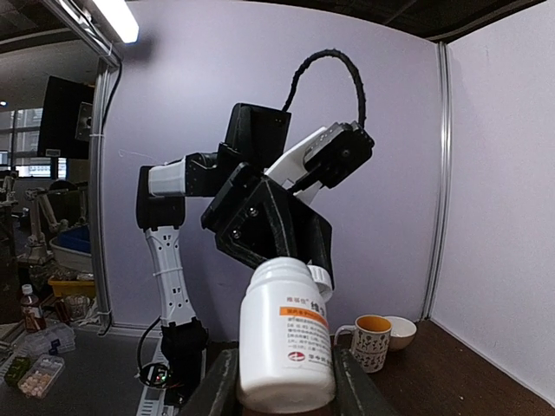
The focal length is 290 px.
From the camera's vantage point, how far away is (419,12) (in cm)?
286.4

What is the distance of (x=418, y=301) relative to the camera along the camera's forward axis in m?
0.898

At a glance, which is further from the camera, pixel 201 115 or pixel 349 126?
pixel 201 115

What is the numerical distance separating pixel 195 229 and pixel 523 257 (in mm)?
839

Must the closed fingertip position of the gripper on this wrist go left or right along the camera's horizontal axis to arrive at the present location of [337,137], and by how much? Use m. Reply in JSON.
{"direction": "right", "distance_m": 0.040}

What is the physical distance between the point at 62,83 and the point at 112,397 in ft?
2.593

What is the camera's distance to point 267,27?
0.701 m

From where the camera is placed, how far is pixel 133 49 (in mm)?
636

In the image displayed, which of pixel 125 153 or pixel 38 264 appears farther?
pixel 38 264

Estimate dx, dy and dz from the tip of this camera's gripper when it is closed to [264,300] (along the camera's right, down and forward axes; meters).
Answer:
(-0.007, -0.023, 0.003)

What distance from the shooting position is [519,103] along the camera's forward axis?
0.555m

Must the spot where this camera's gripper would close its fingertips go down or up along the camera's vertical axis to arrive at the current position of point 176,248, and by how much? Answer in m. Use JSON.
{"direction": "down", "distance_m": 0.028}

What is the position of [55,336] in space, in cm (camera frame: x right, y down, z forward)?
(-54.6, 31.7, 51.7)

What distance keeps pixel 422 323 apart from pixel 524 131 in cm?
64.9

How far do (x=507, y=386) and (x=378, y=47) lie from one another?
0.987m

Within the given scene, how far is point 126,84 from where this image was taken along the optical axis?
25.41 inches

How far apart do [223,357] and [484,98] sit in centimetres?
92.6

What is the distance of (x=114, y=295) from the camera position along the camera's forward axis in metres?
0.695

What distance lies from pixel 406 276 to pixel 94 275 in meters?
0.929

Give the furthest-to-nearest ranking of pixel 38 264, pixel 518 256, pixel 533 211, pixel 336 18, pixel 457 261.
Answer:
pixel 38 264 → pixel 457 261 → pixel 336 18 → pixel 518 256 → pixel 533 211

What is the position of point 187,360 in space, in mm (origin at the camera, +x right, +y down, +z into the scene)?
(-192, 315, 524)

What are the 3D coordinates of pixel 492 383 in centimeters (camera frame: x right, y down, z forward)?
(49.9, 42.0, 48.0)

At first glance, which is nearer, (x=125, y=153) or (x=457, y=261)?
(x=125, y=153)

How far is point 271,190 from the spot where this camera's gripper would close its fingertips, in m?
0.133

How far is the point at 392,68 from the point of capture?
0.787m

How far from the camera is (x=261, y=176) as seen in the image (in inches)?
9.34

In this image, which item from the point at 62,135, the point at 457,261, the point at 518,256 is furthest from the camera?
the point at 457,261
